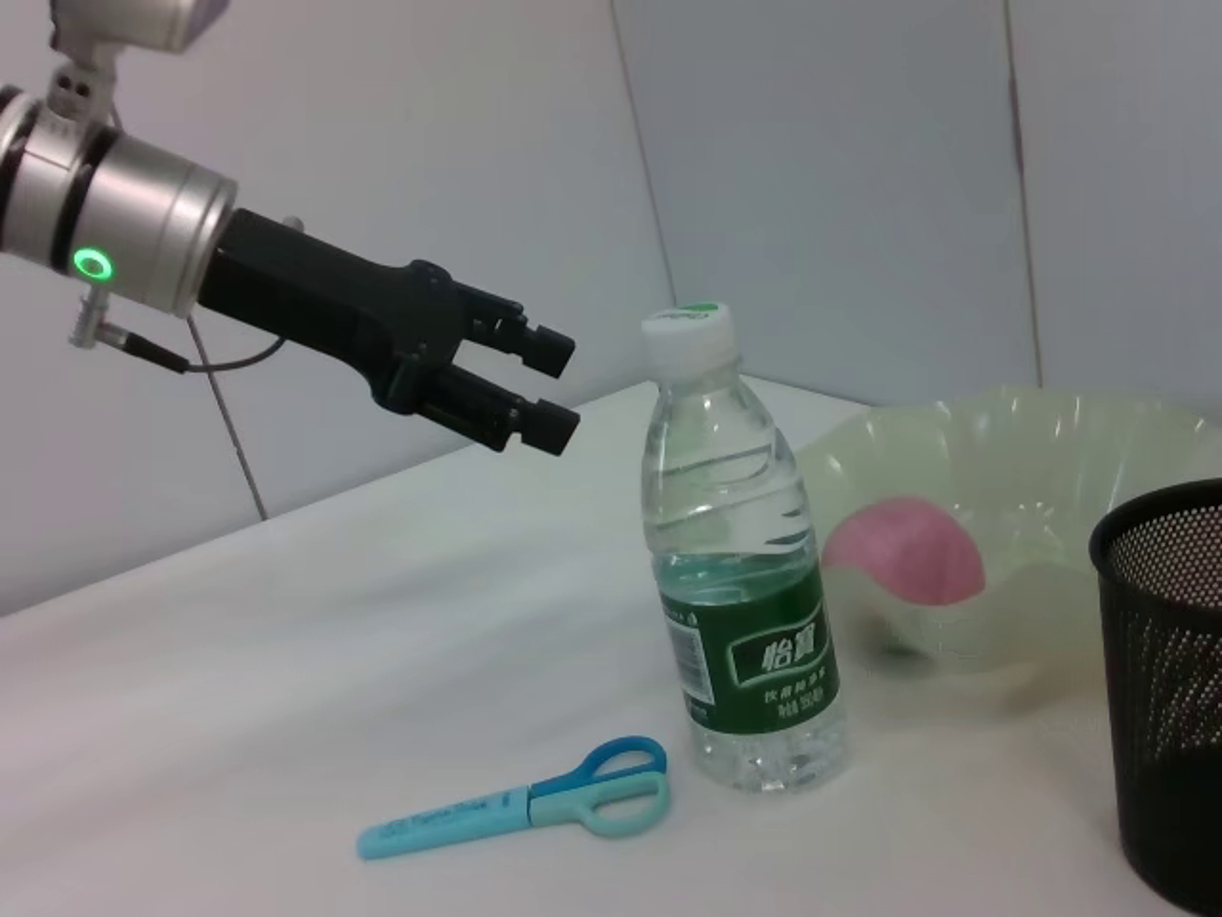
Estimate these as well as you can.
> Quick one: is the bottle under 10 cm wide? True or false?
true
> Need the bottle's length. Answer in a sentence.
I'd say 17.7 cm.
> distance from camera to the bottle? Answer in a sentence.
That's 39.2 cm.
